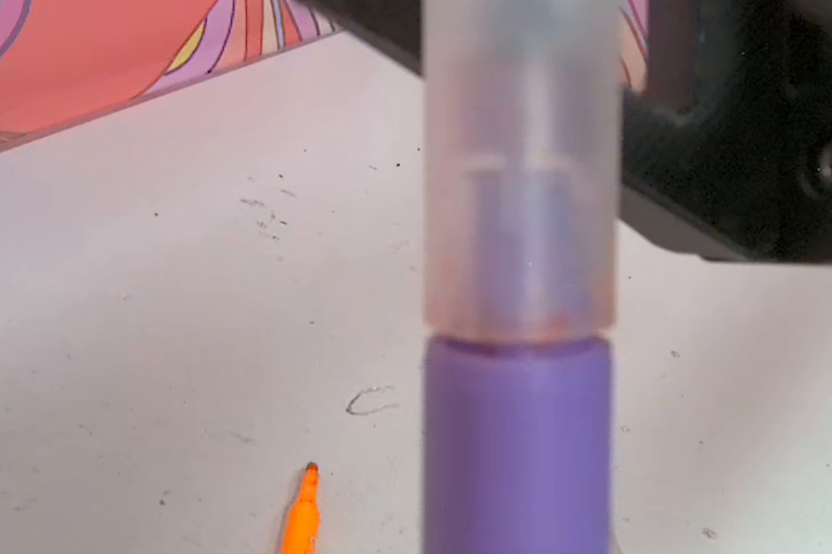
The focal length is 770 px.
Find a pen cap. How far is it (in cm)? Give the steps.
Location: (507, 232)
Opposite edges: (423, 66), (618, 66)
Size in the image = 618 - 423 = 195 px
True size ~ 1.5 cm
Distance from the camera = focal length * true size / size in the image = 770 * 1.5 / 195 = 5.9 cm
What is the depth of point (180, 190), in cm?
54.7
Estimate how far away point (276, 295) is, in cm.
48.3
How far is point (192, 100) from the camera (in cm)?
63.9
